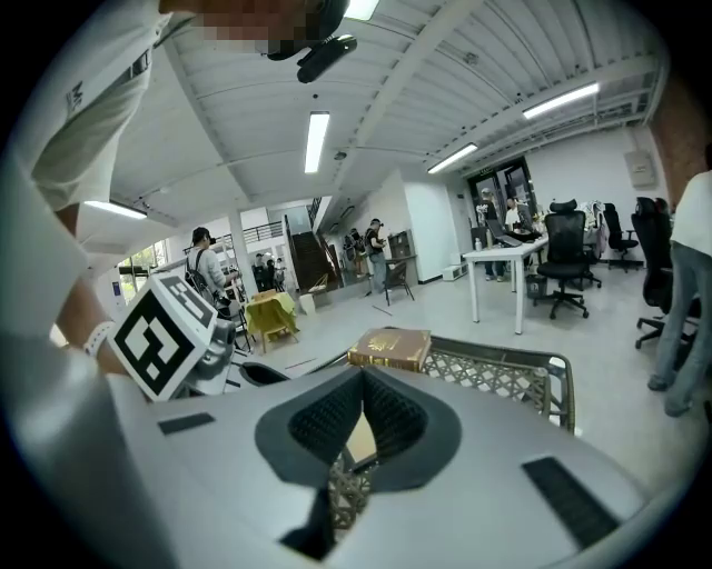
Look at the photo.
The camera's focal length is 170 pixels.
Prompt: Which is the far one, the surface at column 219, row 182 or the surface at column 445, row 150? Format: JSON
Response: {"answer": "surface at column 445, row 150"}

Prompt: How far into the scene is the surface at column 513, row 291, counting from the camera? Report lengths in metres. Format: JSON
Response: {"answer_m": 2.00}

Prompt: Between the surface at column 302, row 155 and the surface at column 506, row 300, which is nearer the lens? Format: JSON
Response: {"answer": "surface at column 506, row 300"}

Prompt: I'd like the distance from the camera to the surface at column 487, row 245. Report lengths in metres. Format: JSON
Response: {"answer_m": 1.64}

Prompt: What's the z-distance of the surface at column 436, row 138 from the camera? Report lengths in metres. Format: JSON
Response: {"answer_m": 2.46}

Prompt: Based on this photo, what's the distance between the surface at column 506, row 300 and the surface at column 436, row 138? Report lengths in metres. Format: JSON
Response: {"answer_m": 3.10}

